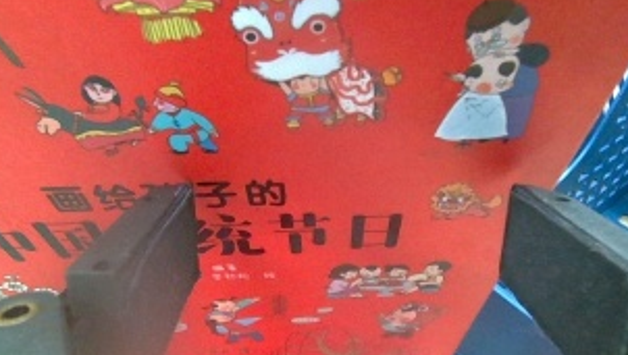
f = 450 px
For my depth test, please say which of the surface at [537, 129] and the surface at [188, 341] is the farther object.
=> the surface at [188, 341]
Depth reading at the printed cover near [306, 69] (inches)?
=> around 3.0 in
need distance the printed cover near [306, 69] to the surface at [537, 129]
In inches, please.
=> around 1.9 in
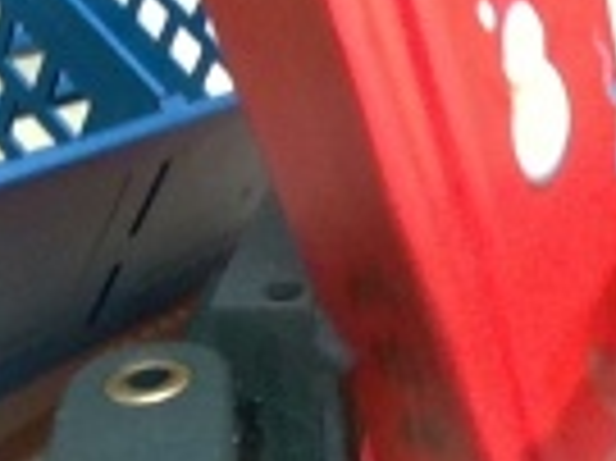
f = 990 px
For my depth test, please say which of the surface at [130, 326] and the surface at [180, 454] is the farther object.
=> the surface at [130, 326]
Depth reading at the surface at [98, 426] (inches)?
=> around 2.8 in
need distance the surface at [130, 326] to the surface at [175, 171]
In inches, please.
=> around 2.8 in
